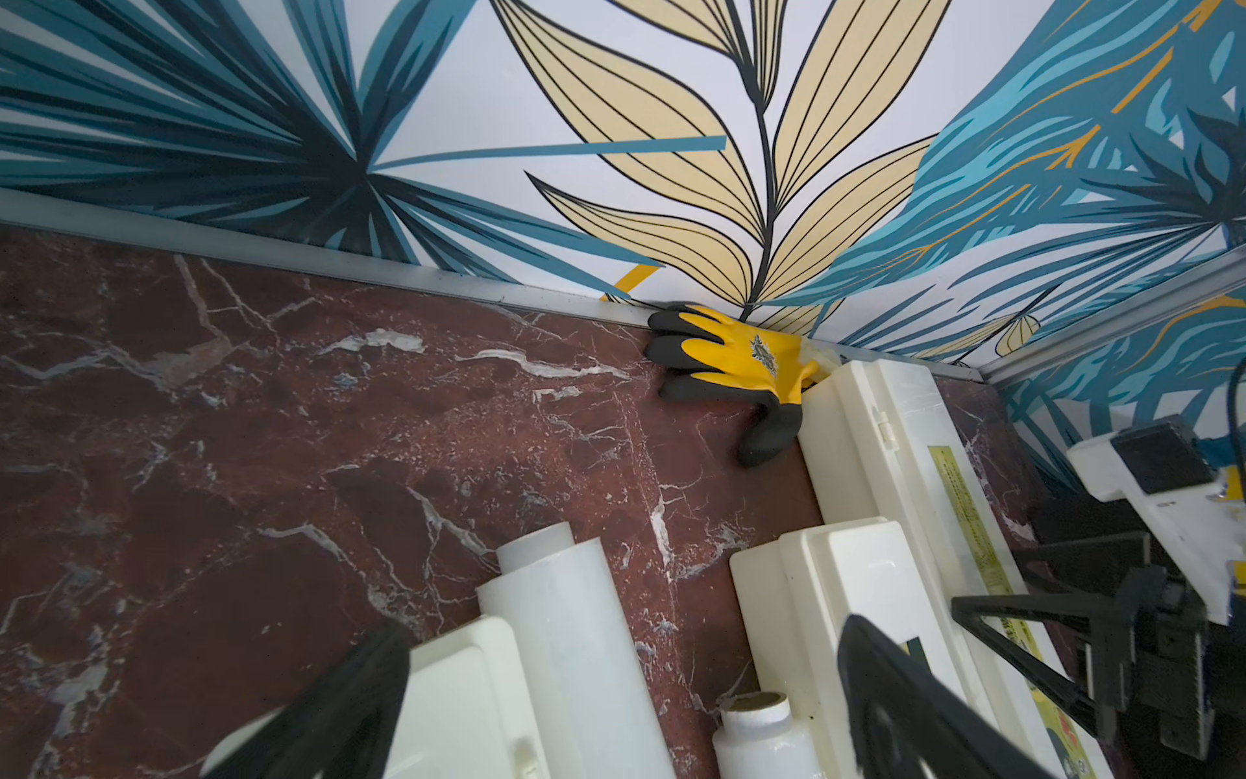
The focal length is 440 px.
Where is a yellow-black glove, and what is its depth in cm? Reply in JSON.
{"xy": [733, 361], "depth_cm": 38.4}
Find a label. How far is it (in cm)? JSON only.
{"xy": [967, 509], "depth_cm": 32.7}
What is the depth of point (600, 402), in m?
0.330
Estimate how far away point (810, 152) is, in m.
0.304
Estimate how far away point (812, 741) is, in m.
0.240
